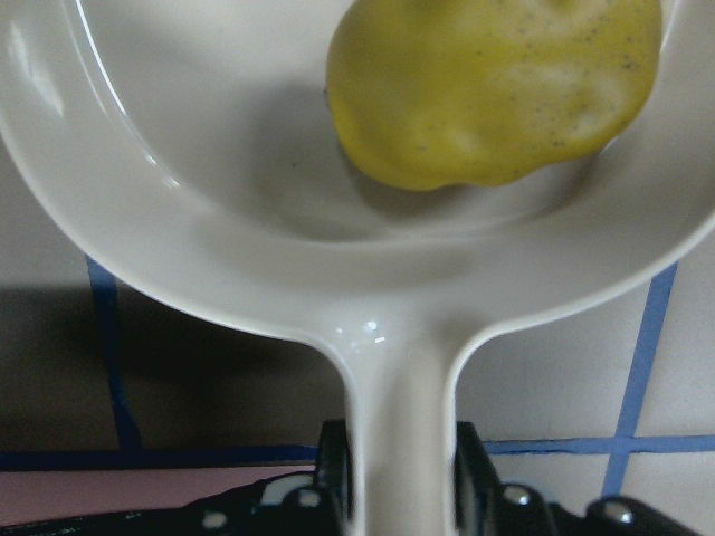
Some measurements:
> what depth is pixel 341,105 at
Roughly is fine. Say it as you would aloud.
Fifteen centimetres
> From this vantage point, how far off is pixel 155,54? Roughly is fine. Say it as you would aloud.
Eighteen centimetres
> What is the depth value of pixel 152,227? Roughly is fine. Say it as you would aloud.
Seventeen centimetres
